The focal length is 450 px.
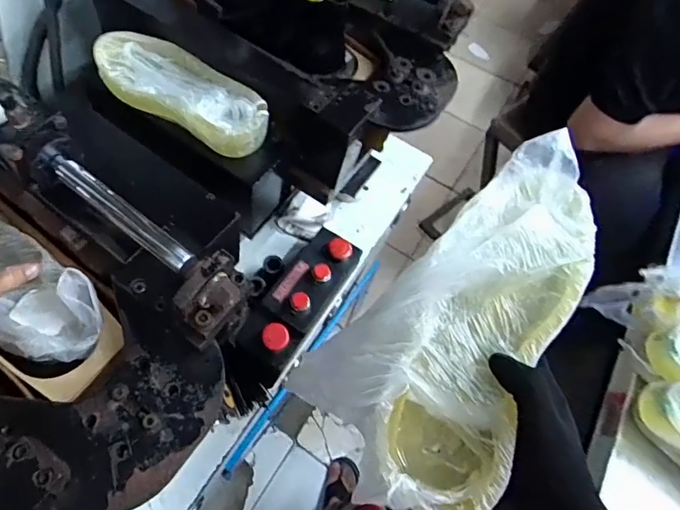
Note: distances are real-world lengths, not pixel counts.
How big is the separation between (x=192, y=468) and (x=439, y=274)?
458 mm

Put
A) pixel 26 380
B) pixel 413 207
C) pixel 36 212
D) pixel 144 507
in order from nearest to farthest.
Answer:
pixel 26 380 < pixel 36 212 < pixel 144 507 < pixel 413 207

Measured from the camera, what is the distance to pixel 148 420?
15.44 inches

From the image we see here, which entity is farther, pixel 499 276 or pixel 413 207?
pixel 413 207

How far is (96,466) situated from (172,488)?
0.278 meters

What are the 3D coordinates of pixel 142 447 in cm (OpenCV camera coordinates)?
(-17.7, 17.0, 38.8)

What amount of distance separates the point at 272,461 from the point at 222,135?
1104mm

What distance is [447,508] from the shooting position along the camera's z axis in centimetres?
36.7

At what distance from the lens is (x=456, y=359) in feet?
1.313

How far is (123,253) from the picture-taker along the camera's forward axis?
45.6 centimetres

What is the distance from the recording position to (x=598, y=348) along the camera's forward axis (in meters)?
1.283

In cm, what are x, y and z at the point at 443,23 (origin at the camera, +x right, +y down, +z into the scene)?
(14.7, -34.5, 68.1)

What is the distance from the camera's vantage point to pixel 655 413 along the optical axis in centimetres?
79.7

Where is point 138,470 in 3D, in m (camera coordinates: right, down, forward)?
(-0.176, 0.186, 0.380)

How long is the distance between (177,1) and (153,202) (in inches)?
15.09

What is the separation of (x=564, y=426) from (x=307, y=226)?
0.536 m

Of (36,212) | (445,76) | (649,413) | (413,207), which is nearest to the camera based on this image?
(36,212)

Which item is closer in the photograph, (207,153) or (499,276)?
(499,276)

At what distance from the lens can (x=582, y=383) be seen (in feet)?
4.530

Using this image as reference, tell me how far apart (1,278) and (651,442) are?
3.293ft

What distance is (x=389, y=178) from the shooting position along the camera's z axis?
3.161ft

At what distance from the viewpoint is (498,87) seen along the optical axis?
240.0 centimetres
